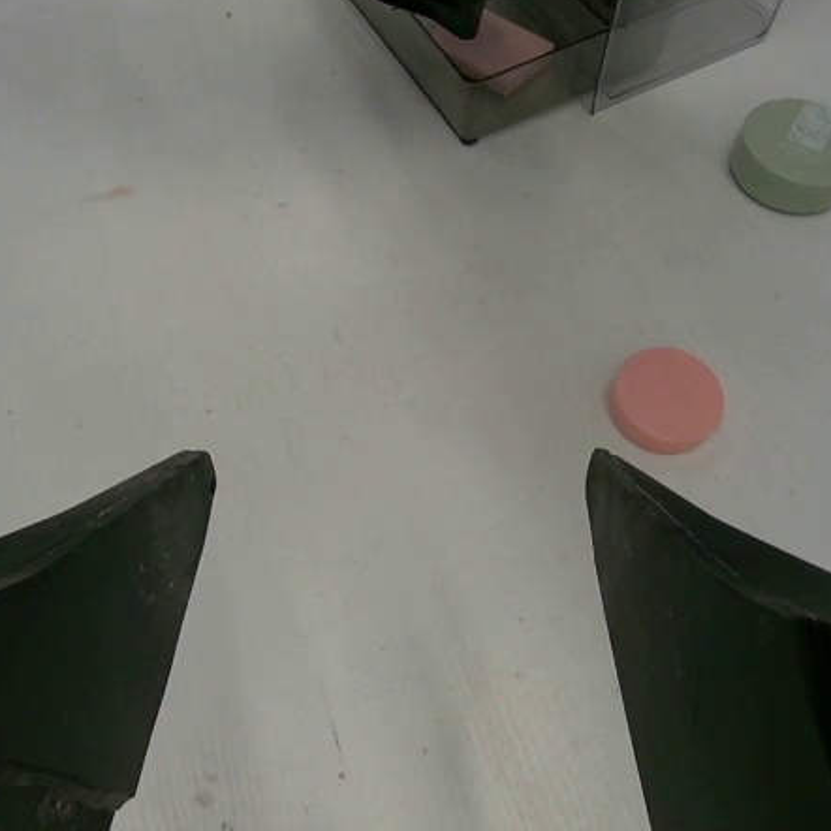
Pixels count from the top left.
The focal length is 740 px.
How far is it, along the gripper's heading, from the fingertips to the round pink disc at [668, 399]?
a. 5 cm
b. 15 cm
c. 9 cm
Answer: b
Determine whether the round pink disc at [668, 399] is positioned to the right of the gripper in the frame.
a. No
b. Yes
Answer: b
